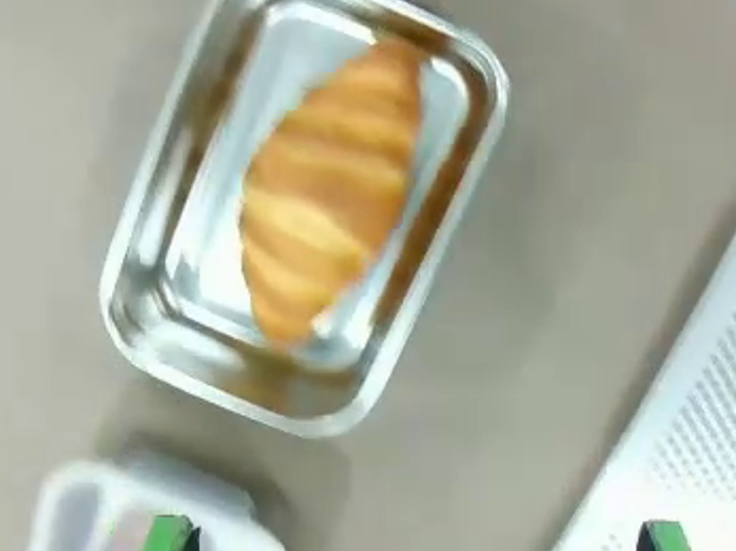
The depth at the metal tin located at (304,198) is 0.314 m.
The spot at (507,37) appears at a camera distance of 0.341 m.
The distance from the camera to the spot at (155,113) comes out to 0.361 m.
